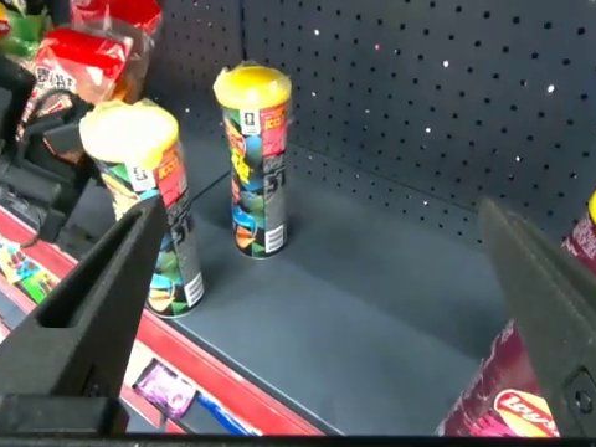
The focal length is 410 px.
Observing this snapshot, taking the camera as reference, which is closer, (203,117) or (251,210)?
(251,210)

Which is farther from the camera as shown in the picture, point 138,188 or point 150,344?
point 150,344

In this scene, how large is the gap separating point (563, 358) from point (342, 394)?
1.028ft

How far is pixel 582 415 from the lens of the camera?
0.268 feet

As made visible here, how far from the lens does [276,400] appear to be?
370 millimetres

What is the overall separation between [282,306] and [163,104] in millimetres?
453

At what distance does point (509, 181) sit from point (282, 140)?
25.4 cm

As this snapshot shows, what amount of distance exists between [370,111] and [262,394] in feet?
1.101

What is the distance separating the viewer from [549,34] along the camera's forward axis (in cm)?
35.4

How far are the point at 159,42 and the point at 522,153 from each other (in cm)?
53.0

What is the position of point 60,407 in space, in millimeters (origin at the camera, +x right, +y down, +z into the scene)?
(-37, 29, 64)

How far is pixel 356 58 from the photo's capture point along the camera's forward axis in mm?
465

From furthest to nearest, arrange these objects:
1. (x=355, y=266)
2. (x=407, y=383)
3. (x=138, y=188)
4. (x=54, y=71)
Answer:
(x=54, y=71), (x=355, y=266), (x=407, y=383), (x=138, y=188)

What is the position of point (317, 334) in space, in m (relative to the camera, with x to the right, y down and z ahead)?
(0.020, 0.113, 0.419)

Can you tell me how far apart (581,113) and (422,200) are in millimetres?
191

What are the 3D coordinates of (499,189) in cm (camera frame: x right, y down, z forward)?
(22.4, -3.8, 46.1)

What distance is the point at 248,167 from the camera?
15.56 inches

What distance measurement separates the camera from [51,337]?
0.243 ft

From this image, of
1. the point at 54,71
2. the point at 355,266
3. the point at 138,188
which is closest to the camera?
the point at 138,188

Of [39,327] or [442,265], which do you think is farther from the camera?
[442,265]

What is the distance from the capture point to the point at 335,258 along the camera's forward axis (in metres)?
0.498

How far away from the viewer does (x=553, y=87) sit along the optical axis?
38.0 centimetres

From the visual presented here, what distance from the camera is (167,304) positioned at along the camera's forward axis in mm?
407
